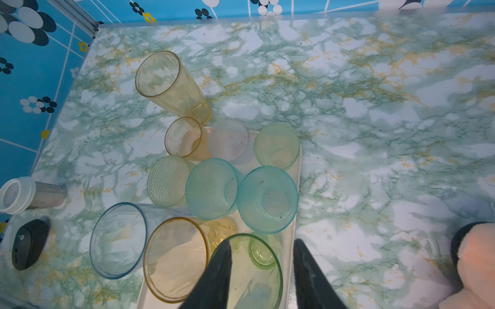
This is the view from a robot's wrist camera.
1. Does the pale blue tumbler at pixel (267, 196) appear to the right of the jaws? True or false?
true
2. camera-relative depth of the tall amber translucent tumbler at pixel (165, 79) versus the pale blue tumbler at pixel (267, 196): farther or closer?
farther
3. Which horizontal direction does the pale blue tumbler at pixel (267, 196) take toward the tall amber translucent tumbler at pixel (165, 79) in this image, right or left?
left
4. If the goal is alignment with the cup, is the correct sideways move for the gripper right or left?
left
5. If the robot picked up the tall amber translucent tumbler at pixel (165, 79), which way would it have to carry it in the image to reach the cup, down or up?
down
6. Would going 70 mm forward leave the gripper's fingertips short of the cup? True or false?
true
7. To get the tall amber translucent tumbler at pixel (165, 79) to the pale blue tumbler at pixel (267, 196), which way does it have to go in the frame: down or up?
down
